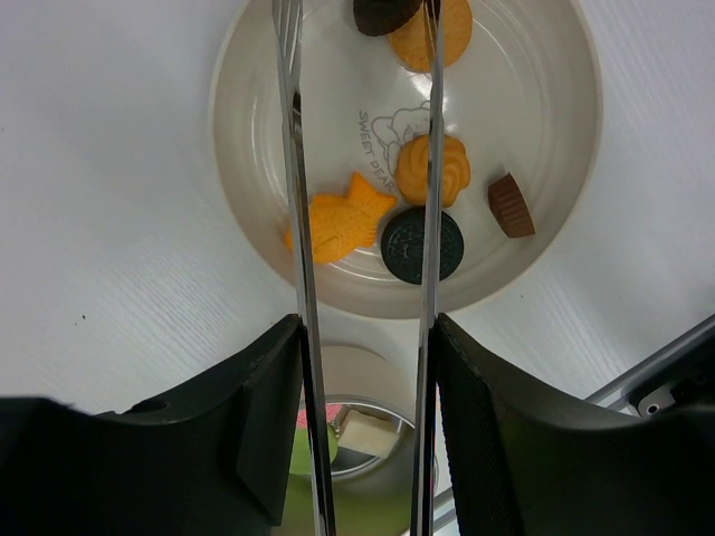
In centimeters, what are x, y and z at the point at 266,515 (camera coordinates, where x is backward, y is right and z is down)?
(-9.7, -2.2, 5.6)

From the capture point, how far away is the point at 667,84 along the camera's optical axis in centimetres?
24.7

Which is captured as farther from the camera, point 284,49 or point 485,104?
point 485,104

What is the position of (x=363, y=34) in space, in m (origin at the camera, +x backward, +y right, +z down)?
(-0.217, 0.000, -0.118)

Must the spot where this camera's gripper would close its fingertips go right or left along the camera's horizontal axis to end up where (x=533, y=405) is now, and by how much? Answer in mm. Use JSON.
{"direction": "right", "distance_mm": 28}

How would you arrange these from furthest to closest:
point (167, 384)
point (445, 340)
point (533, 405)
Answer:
1. point (167, 384)
2. point (445, 340)
3. point (533, 405)

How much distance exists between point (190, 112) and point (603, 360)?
12.31 inches

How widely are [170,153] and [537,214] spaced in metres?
0.209

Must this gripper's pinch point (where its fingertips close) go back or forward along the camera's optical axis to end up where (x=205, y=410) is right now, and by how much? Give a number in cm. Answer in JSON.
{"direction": "back", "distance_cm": 7.9}

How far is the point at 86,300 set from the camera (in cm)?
25.6

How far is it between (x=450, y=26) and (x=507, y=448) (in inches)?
8.20

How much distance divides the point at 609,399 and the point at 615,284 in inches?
3.66

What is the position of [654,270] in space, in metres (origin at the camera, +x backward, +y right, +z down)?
(-0.289, 0.195, 0.001)

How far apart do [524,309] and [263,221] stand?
177 millimetres

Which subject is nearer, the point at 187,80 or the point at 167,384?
the point at 187,80

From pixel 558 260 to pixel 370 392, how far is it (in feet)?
0.485

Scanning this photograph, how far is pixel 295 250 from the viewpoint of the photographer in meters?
0.239

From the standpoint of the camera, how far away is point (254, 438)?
8.8 cm

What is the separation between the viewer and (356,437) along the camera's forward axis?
284 millimetres

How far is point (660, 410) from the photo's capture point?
1.043 ft

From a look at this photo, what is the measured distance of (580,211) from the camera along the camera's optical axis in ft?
0.882

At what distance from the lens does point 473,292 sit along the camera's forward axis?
0.258m

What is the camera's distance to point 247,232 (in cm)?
22.8

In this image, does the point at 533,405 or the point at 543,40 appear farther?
the point at 543,40

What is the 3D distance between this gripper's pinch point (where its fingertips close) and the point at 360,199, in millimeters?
105

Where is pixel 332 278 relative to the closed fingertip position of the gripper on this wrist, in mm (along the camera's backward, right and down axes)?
(-106, -19, -13)

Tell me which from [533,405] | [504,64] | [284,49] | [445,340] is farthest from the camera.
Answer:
[504,64]
